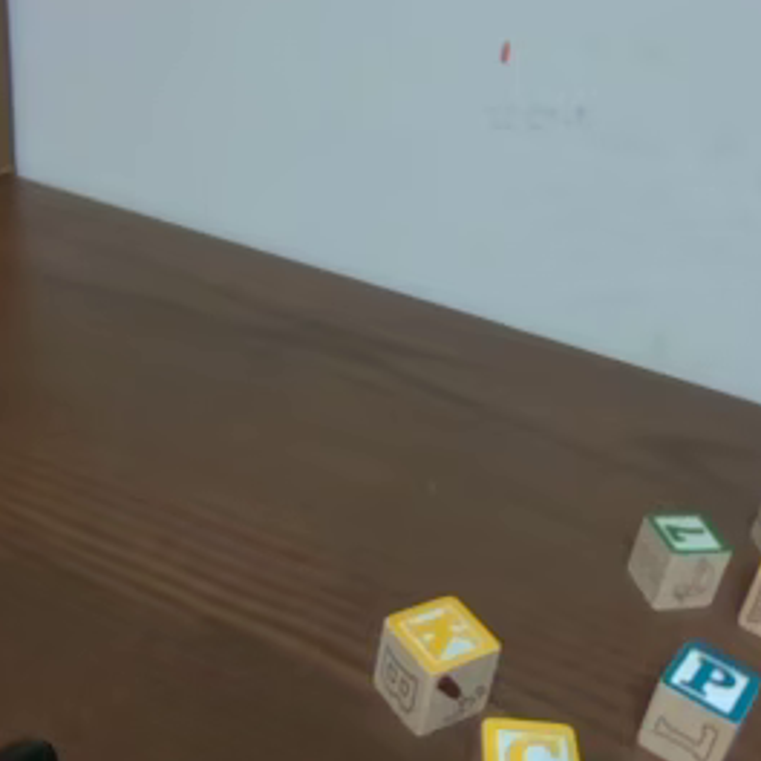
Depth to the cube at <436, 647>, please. about 31.3 cm
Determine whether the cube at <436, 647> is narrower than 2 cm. no
